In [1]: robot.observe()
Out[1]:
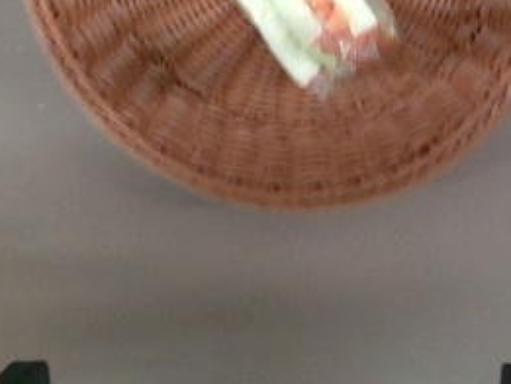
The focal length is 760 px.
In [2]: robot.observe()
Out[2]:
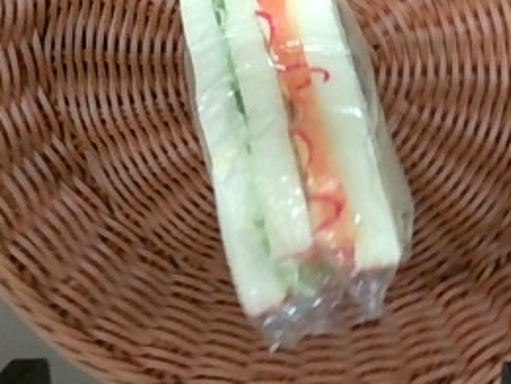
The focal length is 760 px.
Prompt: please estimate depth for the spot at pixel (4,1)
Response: about 29.8 centimetres

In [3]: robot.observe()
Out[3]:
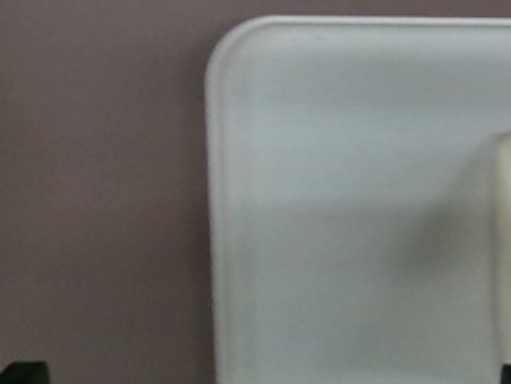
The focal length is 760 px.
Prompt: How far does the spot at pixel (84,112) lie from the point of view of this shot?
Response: about 38.2 centimetres

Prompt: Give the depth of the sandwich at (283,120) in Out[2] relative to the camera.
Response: about 22.2 centimetres

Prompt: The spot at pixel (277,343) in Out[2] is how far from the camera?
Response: about 21.1 centimetres

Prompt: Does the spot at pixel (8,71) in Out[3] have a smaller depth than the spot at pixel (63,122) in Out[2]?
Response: nope

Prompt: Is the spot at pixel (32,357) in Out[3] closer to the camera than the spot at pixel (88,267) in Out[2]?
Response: nope

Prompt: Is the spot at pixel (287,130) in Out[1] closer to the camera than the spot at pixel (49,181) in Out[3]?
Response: nope

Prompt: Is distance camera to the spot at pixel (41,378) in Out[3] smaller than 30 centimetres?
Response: yep

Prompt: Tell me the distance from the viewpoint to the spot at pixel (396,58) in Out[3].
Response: about 35.7 centimetres

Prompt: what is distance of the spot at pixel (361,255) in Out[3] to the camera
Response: about 39.3 centimetres

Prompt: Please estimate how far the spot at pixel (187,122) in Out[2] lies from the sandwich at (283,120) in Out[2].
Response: about 10.2 centimetres

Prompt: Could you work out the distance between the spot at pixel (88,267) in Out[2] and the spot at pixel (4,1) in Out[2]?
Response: about 11.1 centimetres

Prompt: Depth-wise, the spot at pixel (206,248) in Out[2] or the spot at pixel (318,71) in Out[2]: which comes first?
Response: the spot at pixel (318,71) in Out[2]

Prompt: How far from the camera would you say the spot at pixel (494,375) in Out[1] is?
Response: about 54.7 centimetres

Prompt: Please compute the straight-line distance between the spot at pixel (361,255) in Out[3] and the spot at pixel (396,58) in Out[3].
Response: about 10.4 centimetres

